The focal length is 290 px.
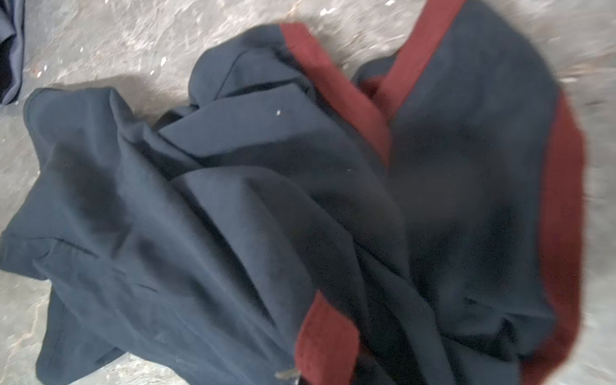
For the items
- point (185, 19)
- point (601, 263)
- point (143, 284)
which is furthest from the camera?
point (185, 19)

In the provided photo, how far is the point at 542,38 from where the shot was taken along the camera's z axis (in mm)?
158

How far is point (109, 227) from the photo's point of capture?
24.4 centimetres

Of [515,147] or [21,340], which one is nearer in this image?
[515,147]

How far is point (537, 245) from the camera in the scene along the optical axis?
0.463 feet

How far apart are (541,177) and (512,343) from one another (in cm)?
8.2

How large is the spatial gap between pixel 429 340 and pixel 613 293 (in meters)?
0.10

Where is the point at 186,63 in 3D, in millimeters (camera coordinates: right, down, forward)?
(-106, -105, 278)

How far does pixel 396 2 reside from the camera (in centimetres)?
19.7

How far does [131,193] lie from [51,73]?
0.26 metres

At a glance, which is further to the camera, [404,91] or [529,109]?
[404,91]

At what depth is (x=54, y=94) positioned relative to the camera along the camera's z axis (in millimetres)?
315

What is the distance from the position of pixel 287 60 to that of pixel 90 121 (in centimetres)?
20.8

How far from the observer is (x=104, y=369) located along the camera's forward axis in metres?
0.30

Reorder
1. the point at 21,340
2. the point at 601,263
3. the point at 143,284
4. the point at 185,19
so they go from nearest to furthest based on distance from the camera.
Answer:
1. the point at 601,263
2. the point at 143,284
3. the point at 185,19
4. the point at 21,340

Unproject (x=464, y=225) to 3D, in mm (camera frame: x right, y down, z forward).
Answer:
(85, 17, 152)

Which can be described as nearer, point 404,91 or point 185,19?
point 404,91

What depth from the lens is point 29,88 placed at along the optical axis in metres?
0.40

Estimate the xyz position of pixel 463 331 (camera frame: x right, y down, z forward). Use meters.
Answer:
(0.082, 0.069, 0.144)

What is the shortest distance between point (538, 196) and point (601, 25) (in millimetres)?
88

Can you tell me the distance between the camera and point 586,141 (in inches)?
5.70

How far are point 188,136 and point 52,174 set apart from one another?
0.15m

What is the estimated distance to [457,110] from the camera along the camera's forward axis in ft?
0.54
